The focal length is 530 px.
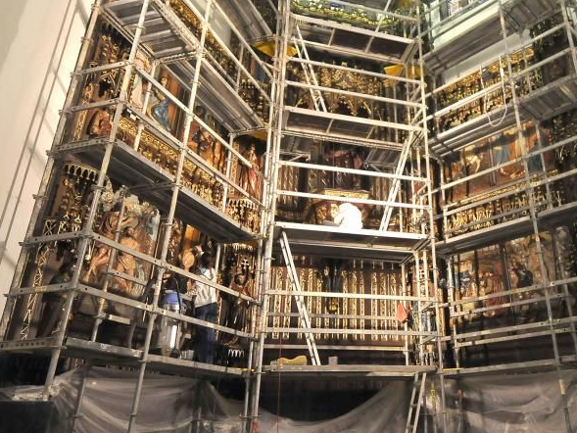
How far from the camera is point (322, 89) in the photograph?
10165mm

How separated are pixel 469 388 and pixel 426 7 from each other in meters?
9.32

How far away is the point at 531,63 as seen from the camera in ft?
33.5

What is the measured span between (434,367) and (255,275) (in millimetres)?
3486

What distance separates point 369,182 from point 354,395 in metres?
4.38

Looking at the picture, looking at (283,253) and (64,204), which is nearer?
(64,204)

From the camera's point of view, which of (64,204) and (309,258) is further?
(309,258)

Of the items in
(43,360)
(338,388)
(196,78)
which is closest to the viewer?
(43,360)

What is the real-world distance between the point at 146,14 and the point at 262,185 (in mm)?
4091

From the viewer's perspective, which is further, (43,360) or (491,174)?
(491,174)

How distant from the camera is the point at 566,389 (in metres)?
7.70

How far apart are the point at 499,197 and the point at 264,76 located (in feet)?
18.3

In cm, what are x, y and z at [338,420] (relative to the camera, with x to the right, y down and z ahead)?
(84, 331, 872)

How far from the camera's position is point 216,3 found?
9.79 metres

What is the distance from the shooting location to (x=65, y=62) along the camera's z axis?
717 centimetres

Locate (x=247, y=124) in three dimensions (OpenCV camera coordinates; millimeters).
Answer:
(-738, -1743, 10237)

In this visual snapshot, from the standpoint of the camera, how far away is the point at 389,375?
347 inches

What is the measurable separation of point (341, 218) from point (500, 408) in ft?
14.1

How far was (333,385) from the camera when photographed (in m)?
9.58

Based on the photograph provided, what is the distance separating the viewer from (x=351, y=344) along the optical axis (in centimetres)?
1004

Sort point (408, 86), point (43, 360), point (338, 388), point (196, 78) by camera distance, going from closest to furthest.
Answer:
point (43, 360), point (196, 78), point (338, 388), point (408, 86)

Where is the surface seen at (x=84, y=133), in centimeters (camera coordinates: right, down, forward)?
(-259, -109, 734)

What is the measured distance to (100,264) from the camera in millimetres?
7371
